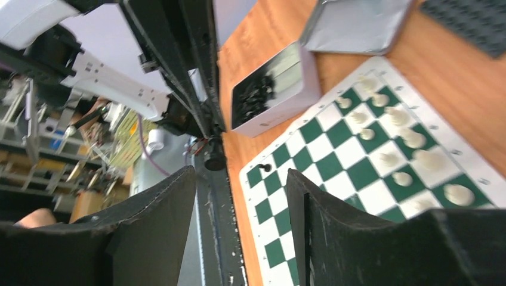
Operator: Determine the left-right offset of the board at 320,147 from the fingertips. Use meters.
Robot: 0.117 m to the right, roughly.
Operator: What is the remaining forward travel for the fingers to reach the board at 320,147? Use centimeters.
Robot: Roughly 17.1 cm ahead of the tips.
